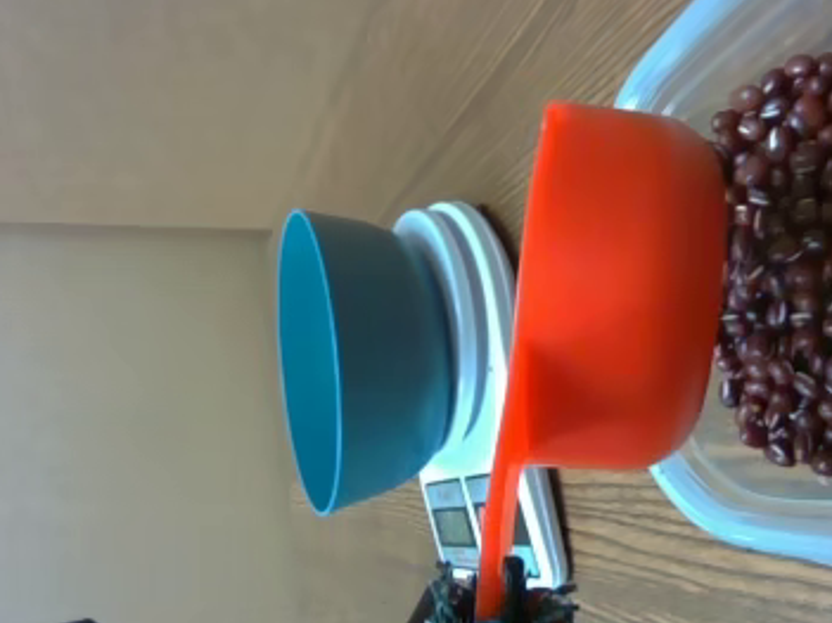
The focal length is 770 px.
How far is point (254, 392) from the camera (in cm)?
117.0
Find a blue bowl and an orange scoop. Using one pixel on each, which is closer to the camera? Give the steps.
Blue bowl: at (363, 337), depth ≈ 35.3 cm
Orange scoop: at (622, 261), depth ≈ 11.0 cm
Depths: 11.0 < 35.3
Closer: orange scoop
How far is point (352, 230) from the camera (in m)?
0.386
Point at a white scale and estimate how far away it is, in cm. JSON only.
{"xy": [449, 230], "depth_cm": 40.9}
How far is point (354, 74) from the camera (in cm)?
68.2
